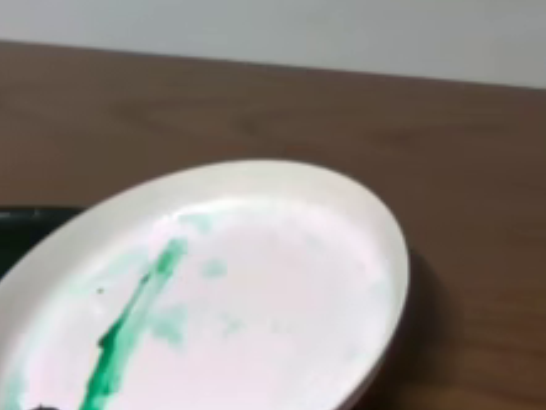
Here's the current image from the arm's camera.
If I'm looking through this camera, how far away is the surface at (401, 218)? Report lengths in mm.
approximately 453 millimetres

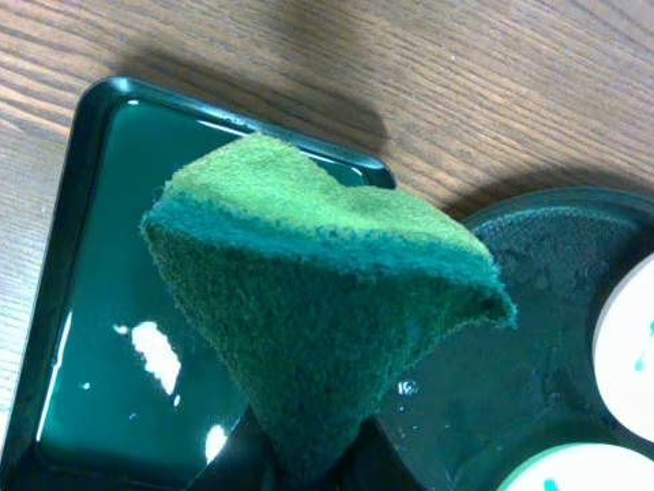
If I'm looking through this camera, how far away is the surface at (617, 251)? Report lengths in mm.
approximately 350 millimetres

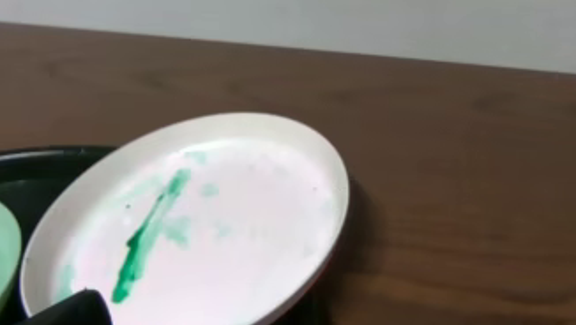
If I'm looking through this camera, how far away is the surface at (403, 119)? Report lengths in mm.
approximately 498 millimetres

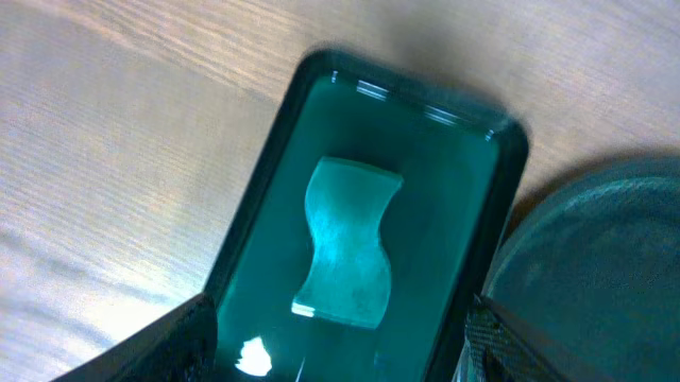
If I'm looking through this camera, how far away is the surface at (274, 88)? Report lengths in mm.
approximately 302 millimetres

